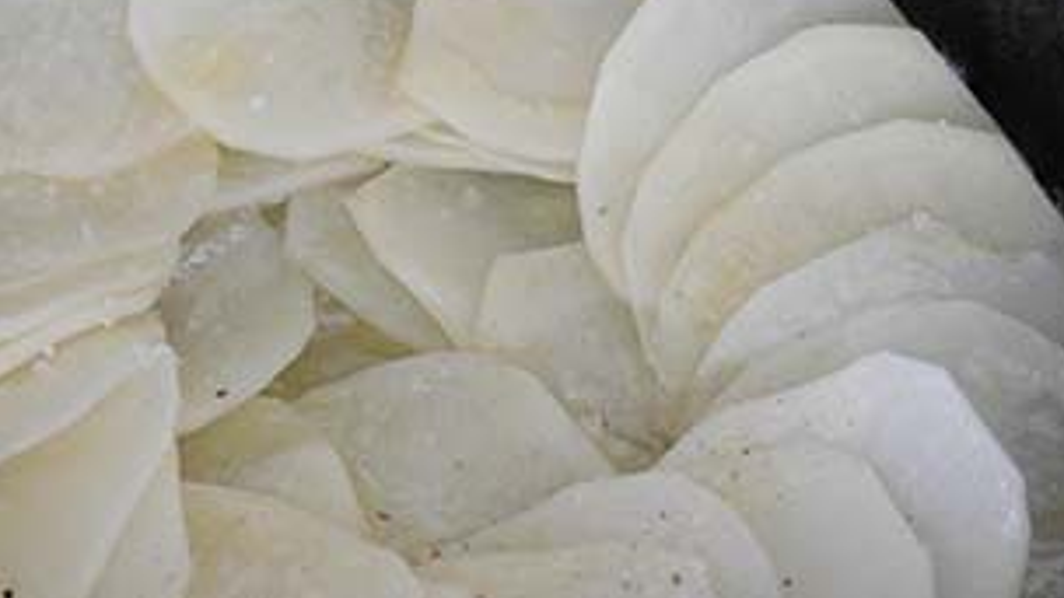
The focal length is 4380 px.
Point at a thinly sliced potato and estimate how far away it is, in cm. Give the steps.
Location: (852, 211)
Endpoints: (666, 285), (1034, 173)
Apparent span = sqrt((1034 - 666)^2 + (285 - 173)^2) = 385 px
Actual span: about 5.5 cm
Distance from the camera = focal length * actual span / apparent span = 4380 * 5.5 / 385 = 62.6 cm
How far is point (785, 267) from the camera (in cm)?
61.8
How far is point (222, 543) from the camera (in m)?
0.577
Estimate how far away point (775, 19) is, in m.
0.649
